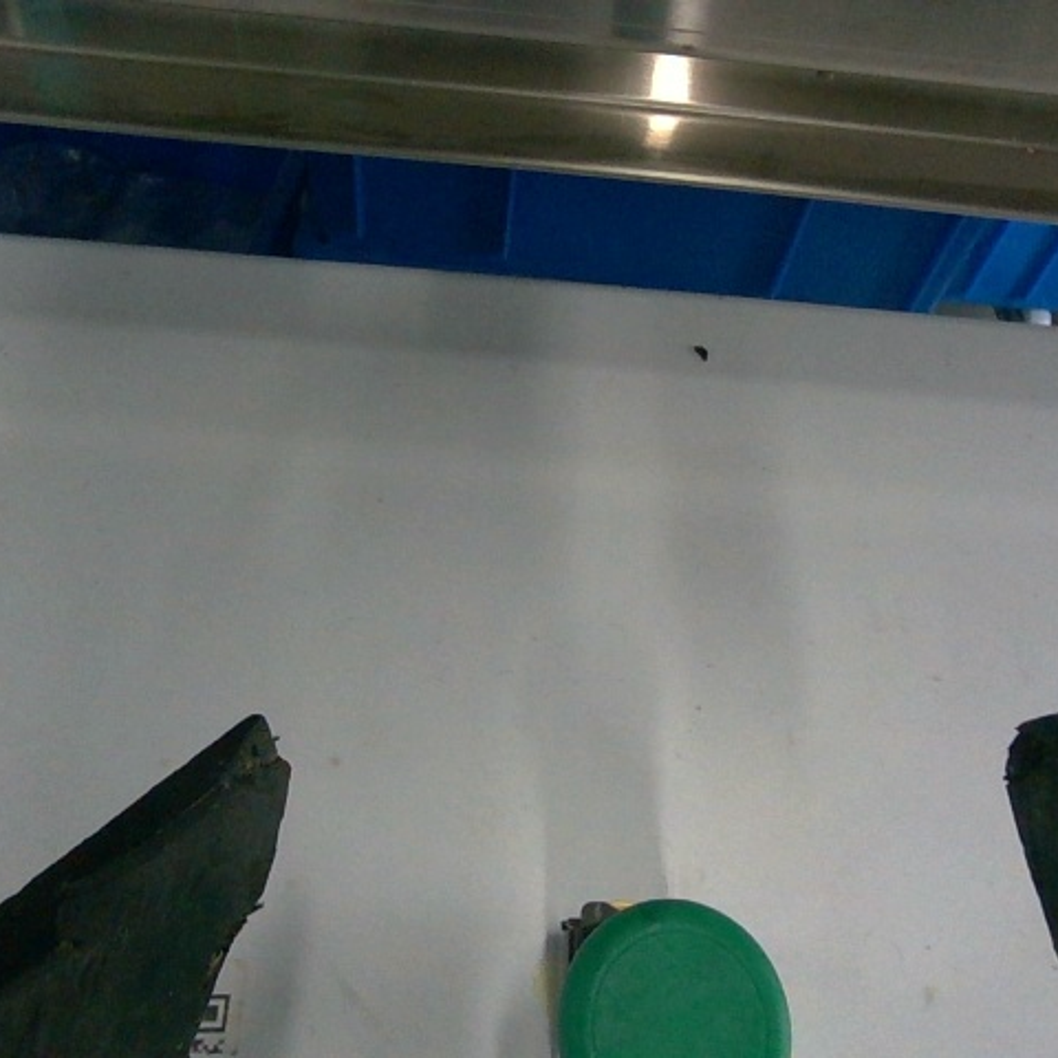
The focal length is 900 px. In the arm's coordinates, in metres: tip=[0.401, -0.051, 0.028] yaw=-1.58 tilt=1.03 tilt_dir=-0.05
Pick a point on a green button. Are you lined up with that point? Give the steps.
Green button: at (671, 979)
Where the gripper would land if lowered straight down: (576, 899)
Gap right in the image ≈ 0.010 m
Gap up in the image ≈ -0.021 m
Image right, in the arm's axes = (cos(yaw), sin(yaw)) = (cos(-1.58), sin(-1.58)) = (-0.009, -1.000)
Image up, in the arm's axes = (-sin(yaw), cos(yaw)) = (1.000, -0.009)
Move = gap right · image right + gap up · image up = 0.010 · (-0.009, -1.000) + (-0.021) · (1.000, -0.009) = (-0.021, -0.010) m
Goal = tip + move = (0.401, -0.051) + (-0.021, -0.010) = (0.380, -0.061) m
Distance to move = √((-0.021)² + (-0.010)²) = 0.023 m
Lined up (within 0.02 m)? 0.023 ≥ 0.02, so no
